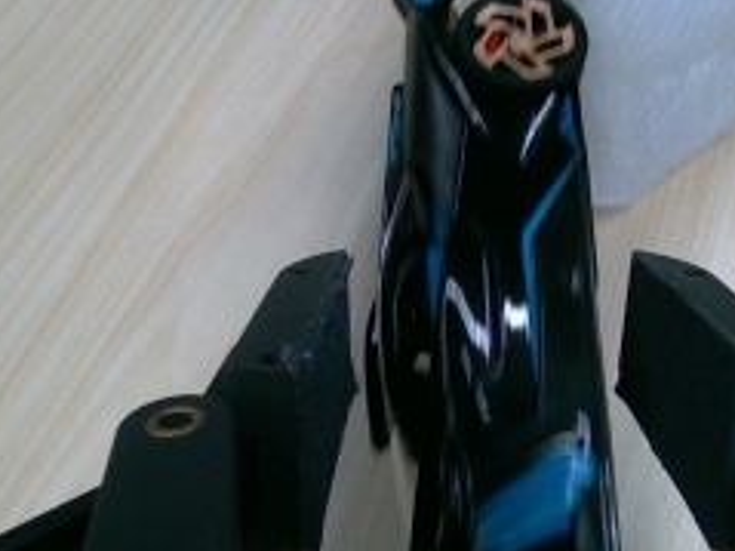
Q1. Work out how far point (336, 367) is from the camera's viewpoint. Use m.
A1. 0.090 m from the camera.

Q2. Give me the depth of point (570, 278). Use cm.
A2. Roughly 7.9 cm.

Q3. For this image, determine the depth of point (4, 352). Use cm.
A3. That's 17.3 cm.

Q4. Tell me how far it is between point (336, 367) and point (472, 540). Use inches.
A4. My estimate is 1.1 in.

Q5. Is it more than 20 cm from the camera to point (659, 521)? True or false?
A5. False

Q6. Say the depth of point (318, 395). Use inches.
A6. It's 3.2 in away.

